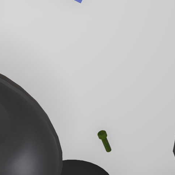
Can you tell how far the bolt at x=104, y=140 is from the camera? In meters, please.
0.301 meters
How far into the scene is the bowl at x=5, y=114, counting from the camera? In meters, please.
0.286 meters
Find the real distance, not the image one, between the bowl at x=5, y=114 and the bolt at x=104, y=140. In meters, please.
0.103 meters
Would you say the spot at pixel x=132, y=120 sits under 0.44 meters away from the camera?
yes
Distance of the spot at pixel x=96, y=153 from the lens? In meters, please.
0.319 meters
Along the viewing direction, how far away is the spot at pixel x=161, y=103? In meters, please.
0.288 meters
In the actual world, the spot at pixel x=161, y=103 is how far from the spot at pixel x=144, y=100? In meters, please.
0.019 meters
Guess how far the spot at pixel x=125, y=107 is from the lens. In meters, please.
0.289 meters
